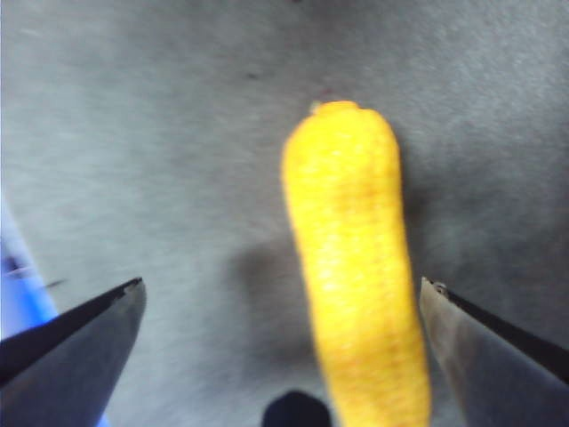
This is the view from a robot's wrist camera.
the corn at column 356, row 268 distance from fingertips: 2.3cm
